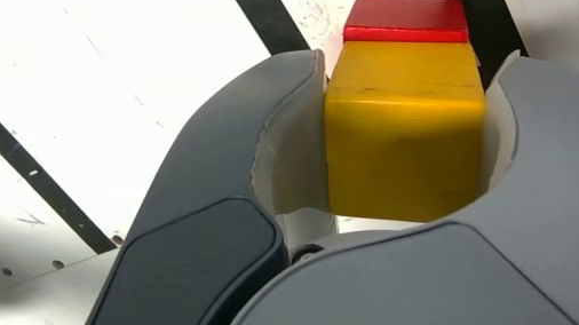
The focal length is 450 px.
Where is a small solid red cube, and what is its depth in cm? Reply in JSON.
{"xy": [395, 18], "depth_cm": 15.0}
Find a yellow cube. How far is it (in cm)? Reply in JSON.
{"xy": [403, 101], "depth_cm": 11.0}
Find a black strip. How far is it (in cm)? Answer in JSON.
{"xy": [68, 205], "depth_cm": 27.7}
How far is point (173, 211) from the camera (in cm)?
7.4
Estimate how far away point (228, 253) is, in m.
0.067
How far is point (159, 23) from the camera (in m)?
0.206
